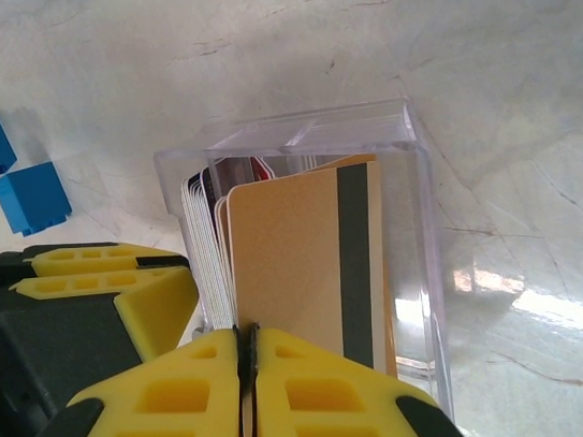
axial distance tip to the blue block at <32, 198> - 18.1 cm
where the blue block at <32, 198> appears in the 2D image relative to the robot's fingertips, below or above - above
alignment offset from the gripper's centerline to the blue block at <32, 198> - left 14.1 cm; down 5.3 cm
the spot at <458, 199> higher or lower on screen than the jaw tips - higher
